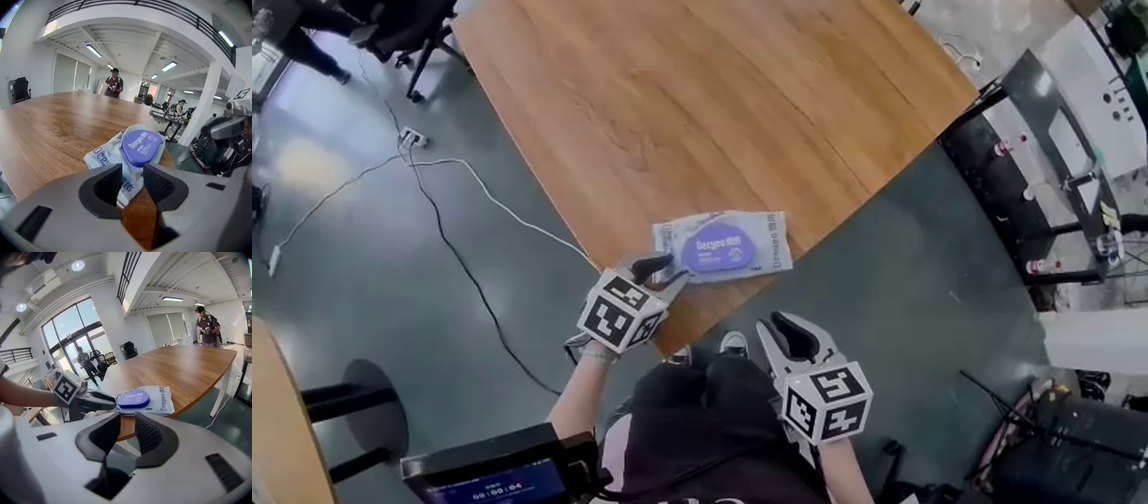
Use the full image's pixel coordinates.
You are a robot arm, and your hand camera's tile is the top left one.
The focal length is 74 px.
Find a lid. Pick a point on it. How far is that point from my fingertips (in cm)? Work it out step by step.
Where the fingertips would meet: at (137, 160), depth ≈ 11.0 cm
Lid: at (142, 145), depth ≈ 15.7 cm
Forward = object depth - fingertip depth = 15.7 - 11.0 = 4.7 cm
Right of the fingertips ≈ 1.2 cm
Down from the fingertips ≈ -1.1 cm
Total distance = sqrt(forward^2 + right^2 + down^2) = sqrt(4.7^2 + 1.2^2 + (-1.1)^2) = 5.0 cm
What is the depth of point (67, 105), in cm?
31.6
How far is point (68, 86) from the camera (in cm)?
319.2
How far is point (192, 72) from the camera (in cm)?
216.0
